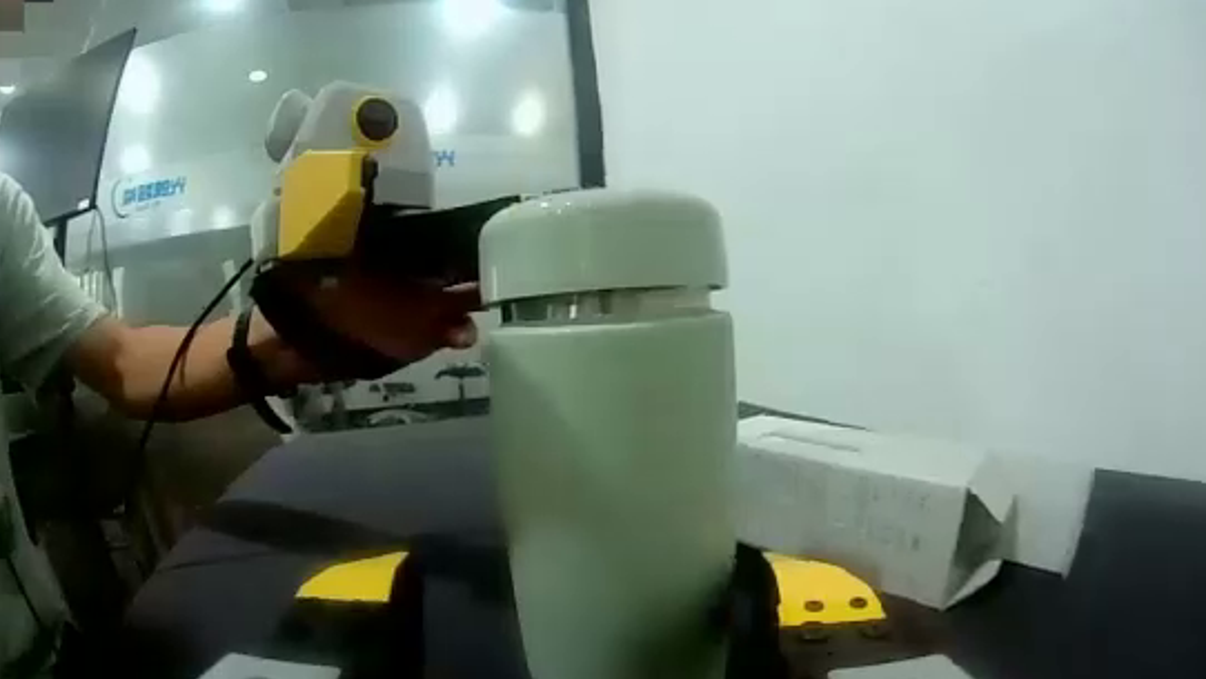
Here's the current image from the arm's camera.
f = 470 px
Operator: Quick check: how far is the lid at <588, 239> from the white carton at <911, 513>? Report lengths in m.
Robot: Estimated: 0.197 metres.
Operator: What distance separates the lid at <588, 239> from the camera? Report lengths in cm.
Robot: Roughly 9.1 centimetres from the viewpoint.
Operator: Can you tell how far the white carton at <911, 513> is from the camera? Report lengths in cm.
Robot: 17.1 centimetres or so.
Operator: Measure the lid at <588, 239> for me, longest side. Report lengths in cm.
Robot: Best guess, 5.4 centimetres.
